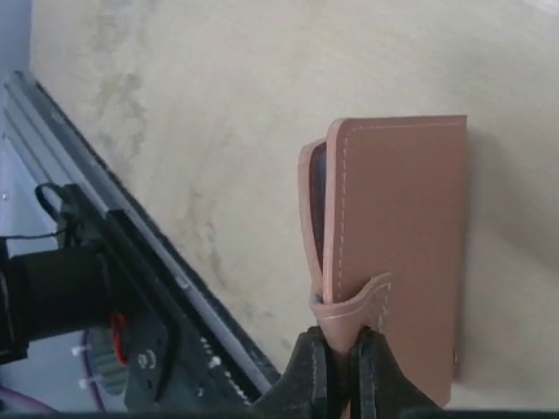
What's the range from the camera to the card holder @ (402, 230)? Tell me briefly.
Roughly 158 millimeters from the viewpoint.
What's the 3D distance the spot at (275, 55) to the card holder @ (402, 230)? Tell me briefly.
approx 147 millimeters
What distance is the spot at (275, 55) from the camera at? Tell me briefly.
It's about 275 millimeters away.
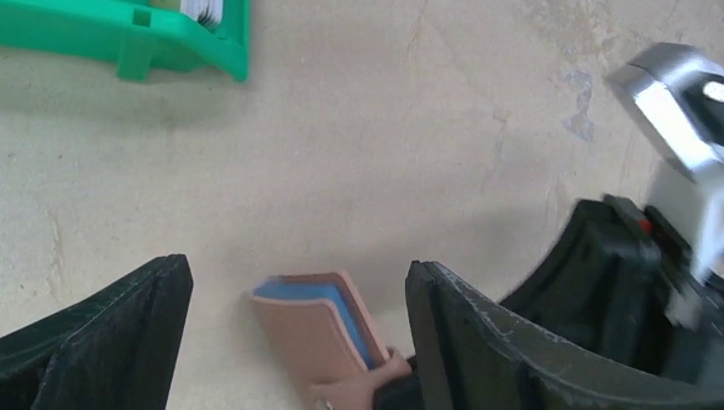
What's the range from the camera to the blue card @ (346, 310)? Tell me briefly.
Roughly 229 millimeters from the viewpoint.
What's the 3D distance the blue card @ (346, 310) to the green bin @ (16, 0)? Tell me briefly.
approx 176 millimeters
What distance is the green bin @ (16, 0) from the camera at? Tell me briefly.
It's about 182 millimeters away.
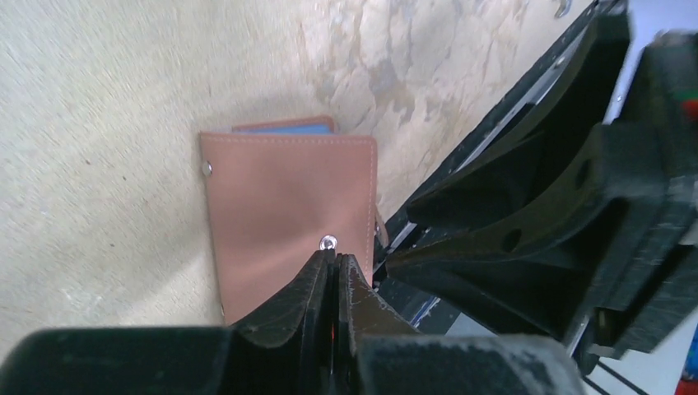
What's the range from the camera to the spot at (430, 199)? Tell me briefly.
Roughly 186 millimeters from the viewpoint.
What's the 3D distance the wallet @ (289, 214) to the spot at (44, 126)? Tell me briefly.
approx 94 millimeters
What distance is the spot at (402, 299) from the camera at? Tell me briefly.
It's about 278 millimeters away.
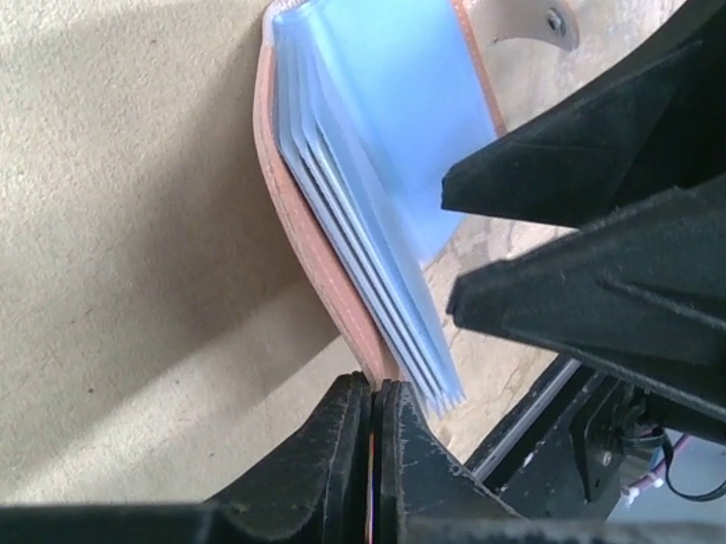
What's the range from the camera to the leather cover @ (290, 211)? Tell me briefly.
Roughly 114 millimeters from the viewpoint.
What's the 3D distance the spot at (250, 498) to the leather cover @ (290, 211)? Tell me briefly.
approx 56 millimeters
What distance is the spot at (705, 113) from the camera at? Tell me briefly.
It's about 170 millimeters away.
